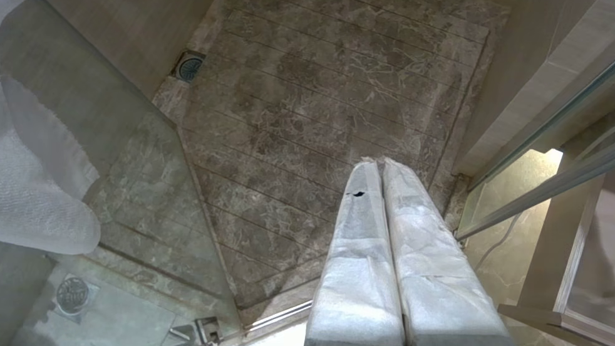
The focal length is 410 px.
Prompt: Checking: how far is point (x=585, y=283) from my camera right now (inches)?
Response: 27.9 inches from the camera.

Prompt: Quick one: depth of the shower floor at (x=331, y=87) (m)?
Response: I'd say 1.131 metres.

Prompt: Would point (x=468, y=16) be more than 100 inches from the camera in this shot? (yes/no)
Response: No.

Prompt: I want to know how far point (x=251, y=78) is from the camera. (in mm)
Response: Depth: 1157 millimetres.

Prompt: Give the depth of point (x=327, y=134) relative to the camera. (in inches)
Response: That's 42.8 inches.

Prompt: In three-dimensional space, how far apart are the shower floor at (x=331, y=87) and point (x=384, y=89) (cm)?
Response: It comes to 14.6 centimetres.

